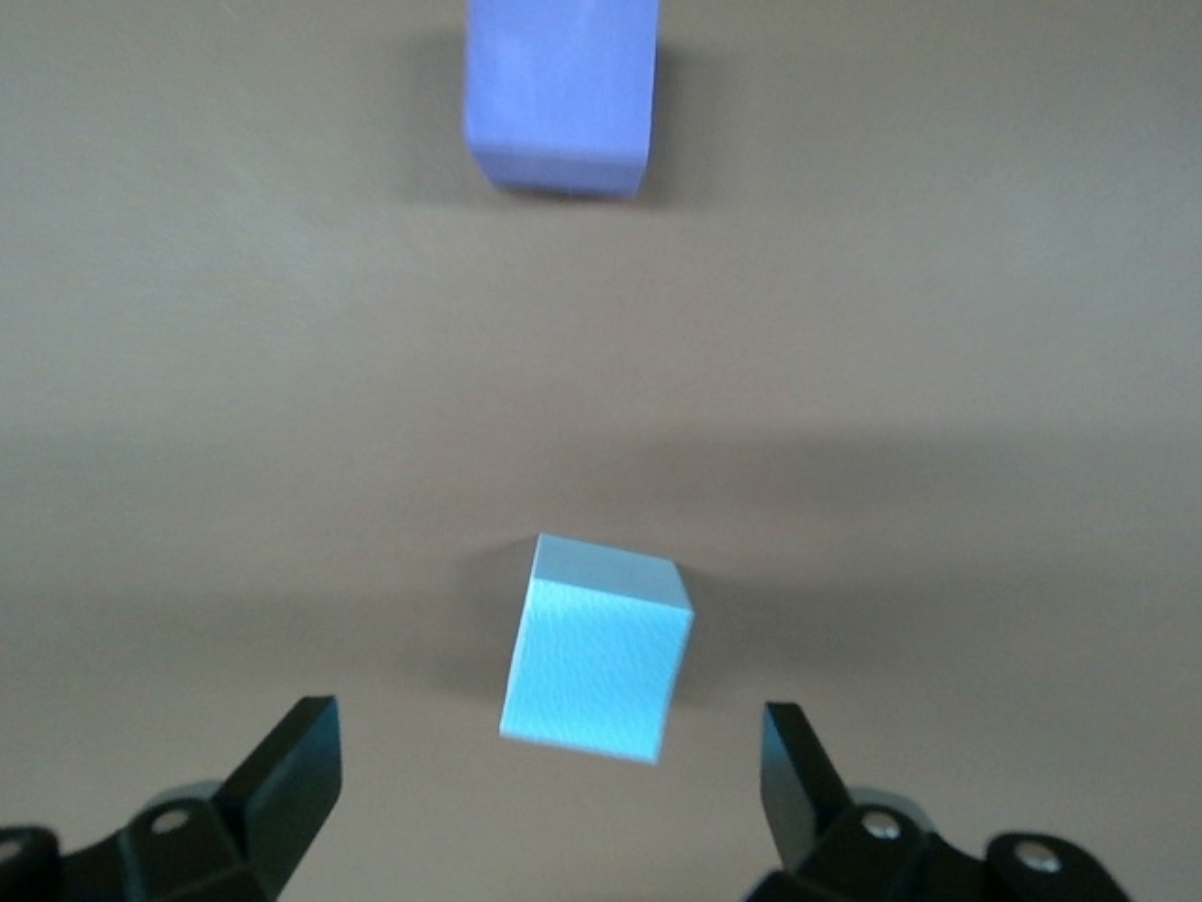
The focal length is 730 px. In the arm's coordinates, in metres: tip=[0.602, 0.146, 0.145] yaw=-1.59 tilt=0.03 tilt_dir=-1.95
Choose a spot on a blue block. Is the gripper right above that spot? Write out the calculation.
Blue block: pixel (607, 619)
Going straight down, the gripper lands at: (564, 590)
Error right in the image ~ 0.014 m
Error up in the image ~ -0.011 m
Image right, in the arm's axes = (cos(yaw), sin(yaw)) = (cos(-1.59), sin(-1.59)) = (-0.019, -1.000)
Image up, in the arm's axes = (-sin(yaw), cos(yaw)) = (1.000, -0.019)
Move = error right * image right + error up * image up = 0.014 * (-0.019, -1.000) + (-0.011) * (1.000, -0.019) = (-0.011, -0.014) m
New position = tip + move = (0.602, 0.146) + (-0.011, -0.014) = (0.591, 0.132) m
Length of the move = sqrt((-0.011)**2 + (-0.014)**2) = 0.018 m
Lined up (within 0.02 m)? 0.018 < 0.02, so yes
